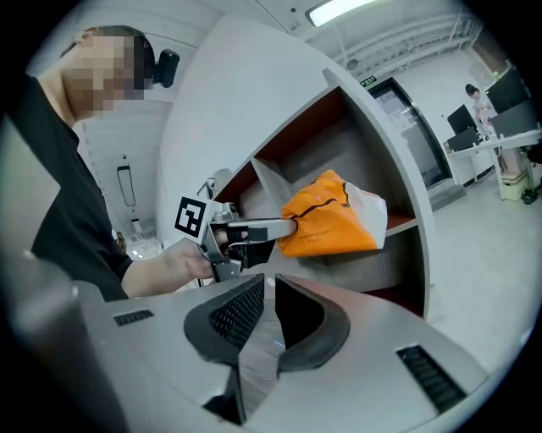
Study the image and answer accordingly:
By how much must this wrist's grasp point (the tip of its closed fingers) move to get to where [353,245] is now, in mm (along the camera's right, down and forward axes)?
(116, -11, 43)

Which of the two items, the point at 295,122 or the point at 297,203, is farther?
the point at 295,122

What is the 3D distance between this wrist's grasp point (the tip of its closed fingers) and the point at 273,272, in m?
0.489

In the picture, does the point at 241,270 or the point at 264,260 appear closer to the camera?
the point at 241,270

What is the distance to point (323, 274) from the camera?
342 millimetres

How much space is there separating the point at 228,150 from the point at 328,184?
0.541 m

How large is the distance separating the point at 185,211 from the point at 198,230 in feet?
0.126

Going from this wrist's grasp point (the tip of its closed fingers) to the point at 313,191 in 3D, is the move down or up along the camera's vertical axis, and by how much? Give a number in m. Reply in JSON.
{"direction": "up", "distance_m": 0.085}

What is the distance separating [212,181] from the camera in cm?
68.2

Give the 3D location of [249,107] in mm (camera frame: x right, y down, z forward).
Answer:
(-87, -433, 431)

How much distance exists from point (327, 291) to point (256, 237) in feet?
0.407

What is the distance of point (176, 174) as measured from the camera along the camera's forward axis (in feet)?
3.554

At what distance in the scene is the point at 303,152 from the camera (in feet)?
1.178

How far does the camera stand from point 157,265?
162mm

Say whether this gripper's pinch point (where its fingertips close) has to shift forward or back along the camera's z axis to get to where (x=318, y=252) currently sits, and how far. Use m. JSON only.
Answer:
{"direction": "forward", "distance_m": 0.073}

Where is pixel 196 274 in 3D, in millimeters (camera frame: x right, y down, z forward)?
(-121, 100, 183)

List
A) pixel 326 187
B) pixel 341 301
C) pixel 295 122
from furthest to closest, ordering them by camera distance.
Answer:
pixel 295 122 > pixel 326 187 > pixel 341 301

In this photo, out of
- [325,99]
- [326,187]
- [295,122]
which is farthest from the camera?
[295,122]

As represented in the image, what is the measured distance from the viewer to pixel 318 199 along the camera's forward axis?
6.78 inches

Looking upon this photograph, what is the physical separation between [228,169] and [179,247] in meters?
0.397

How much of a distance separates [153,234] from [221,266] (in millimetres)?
5836

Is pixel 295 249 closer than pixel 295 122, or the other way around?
pixel 295 249

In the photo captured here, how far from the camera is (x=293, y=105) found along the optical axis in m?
0.335

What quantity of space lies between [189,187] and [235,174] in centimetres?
78.1

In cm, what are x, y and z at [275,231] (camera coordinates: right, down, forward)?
(0.7, 2.5, 18.5)

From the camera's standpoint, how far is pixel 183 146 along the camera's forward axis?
884 millimetres

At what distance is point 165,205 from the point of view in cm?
169.9
